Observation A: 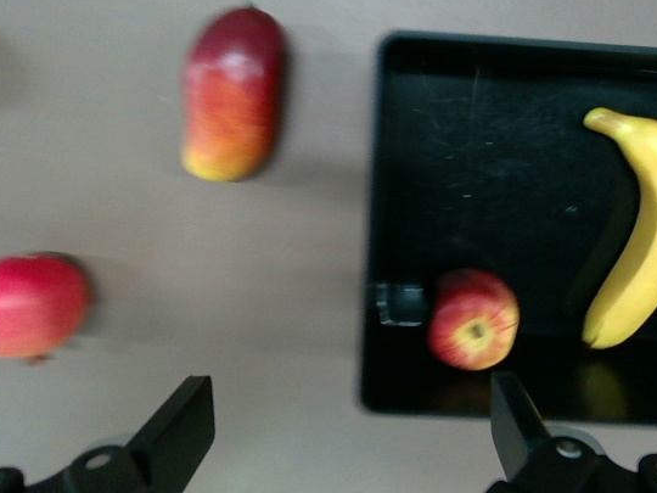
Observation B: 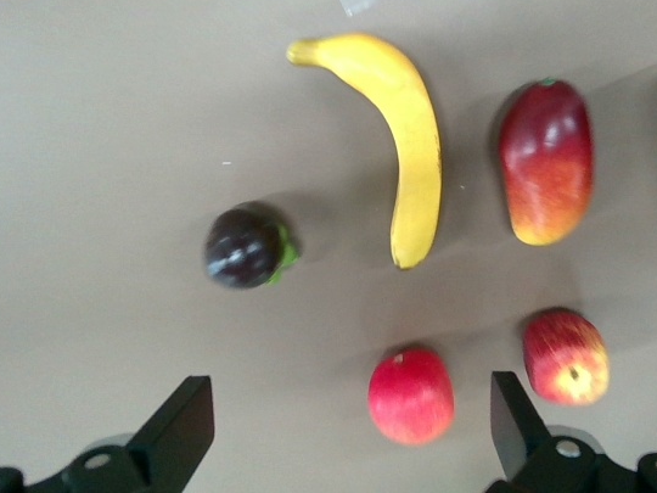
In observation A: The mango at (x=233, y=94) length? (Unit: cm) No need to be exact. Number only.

11

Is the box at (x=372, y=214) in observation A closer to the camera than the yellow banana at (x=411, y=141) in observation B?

yes

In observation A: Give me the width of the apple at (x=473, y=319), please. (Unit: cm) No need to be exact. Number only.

6

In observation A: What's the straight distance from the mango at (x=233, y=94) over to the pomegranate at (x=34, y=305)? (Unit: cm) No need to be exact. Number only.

21

